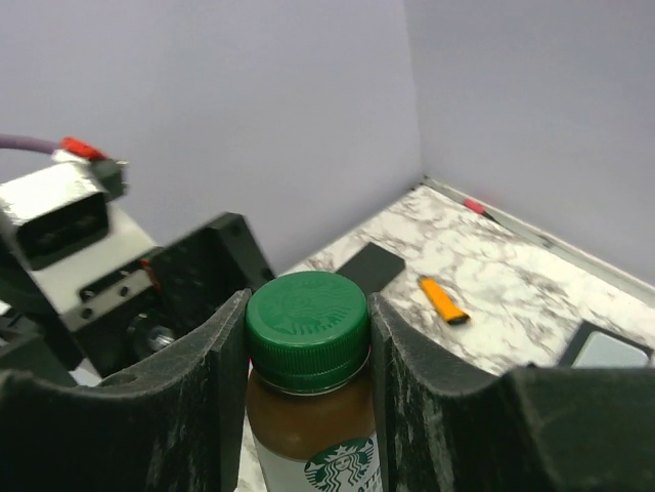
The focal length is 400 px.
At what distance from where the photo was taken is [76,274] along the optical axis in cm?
20.3

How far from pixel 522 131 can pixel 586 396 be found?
0.82m

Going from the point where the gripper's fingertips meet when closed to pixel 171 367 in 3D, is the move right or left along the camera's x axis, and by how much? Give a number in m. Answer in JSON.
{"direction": "left", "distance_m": 0.027}

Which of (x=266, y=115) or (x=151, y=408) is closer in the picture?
(x=151, y=408)

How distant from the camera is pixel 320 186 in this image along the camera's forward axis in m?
0.90

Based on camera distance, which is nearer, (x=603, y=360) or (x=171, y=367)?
(x=171, y=367)

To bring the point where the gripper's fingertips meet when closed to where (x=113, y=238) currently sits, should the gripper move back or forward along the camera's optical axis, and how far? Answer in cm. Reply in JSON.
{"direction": "forward", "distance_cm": 6.6}

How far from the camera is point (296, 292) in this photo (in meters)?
0.13

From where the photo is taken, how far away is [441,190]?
1003 millimetres

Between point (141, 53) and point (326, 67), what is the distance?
13.10 inches

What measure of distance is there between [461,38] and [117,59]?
58.9 centimetres

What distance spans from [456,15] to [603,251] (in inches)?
20.10

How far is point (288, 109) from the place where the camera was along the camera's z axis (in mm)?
766

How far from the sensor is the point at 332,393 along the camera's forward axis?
11.8cm

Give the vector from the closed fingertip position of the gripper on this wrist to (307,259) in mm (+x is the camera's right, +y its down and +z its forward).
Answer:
(-47, 5, 775)

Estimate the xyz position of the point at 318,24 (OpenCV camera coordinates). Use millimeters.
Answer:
(-21, -407, 721)

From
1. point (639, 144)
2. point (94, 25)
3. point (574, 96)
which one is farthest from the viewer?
point (574, 96)

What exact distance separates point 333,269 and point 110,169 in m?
0.70

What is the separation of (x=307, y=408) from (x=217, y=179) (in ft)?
2.27

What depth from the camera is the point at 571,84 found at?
619 millimetres

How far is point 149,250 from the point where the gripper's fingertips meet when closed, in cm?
12.2

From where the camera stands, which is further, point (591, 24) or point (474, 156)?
point (474, 156)

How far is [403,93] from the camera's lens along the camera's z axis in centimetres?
90.8

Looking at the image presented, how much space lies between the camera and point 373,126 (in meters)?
0.90

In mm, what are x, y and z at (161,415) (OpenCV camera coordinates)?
(-27, 27, 64)

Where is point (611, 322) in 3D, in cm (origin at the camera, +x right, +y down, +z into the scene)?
(46.1, 12.0, 65.0)

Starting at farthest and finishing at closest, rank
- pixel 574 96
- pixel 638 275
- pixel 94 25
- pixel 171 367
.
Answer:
1. pixel 638 275
2. pixel 574 96
3. pixel 94 25
4. pixel 171 367
